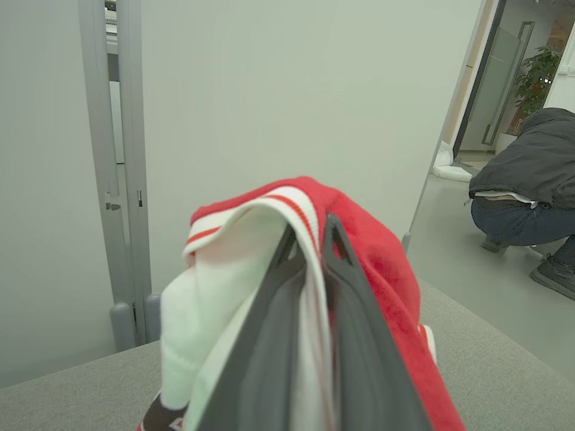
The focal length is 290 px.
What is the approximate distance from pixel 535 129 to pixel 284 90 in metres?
1.393

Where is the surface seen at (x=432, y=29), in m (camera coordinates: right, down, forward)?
(0.408, -0.529, 0.775)

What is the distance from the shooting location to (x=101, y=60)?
467mm

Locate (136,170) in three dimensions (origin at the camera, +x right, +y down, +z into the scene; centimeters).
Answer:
(-28.6, -8.5, 56.5)

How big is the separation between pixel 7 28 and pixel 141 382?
0.513 m

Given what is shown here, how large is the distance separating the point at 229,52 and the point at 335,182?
16.45 inches

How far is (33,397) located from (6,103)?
40.7cm

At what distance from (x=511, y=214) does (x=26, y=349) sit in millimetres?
1894

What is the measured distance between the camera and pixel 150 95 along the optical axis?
0.520 m

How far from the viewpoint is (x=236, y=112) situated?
0.607 m

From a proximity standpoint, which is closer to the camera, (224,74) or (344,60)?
(224,74)

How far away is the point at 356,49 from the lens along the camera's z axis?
684mm

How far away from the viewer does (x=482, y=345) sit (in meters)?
0.516

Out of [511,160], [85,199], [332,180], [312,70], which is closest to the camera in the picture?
[85,199]

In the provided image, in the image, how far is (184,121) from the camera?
0.566 meters

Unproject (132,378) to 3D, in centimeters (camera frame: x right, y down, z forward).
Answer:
(-19.3, 20.3, 37.4)

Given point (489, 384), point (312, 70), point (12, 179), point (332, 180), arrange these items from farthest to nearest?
point (332, 180), point (312, 70), point (12, 179), point (489, 384)

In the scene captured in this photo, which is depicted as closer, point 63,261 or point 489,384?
point 489,384

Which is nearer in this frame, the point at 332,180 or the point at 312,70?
the point at 312,70

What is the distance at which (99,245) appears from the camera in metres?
0.589

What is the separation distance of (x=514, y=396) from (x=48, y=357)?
2.889ft

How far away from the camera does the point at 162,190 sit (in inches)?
23.77

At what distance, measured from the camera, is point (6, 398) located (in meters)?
0.329
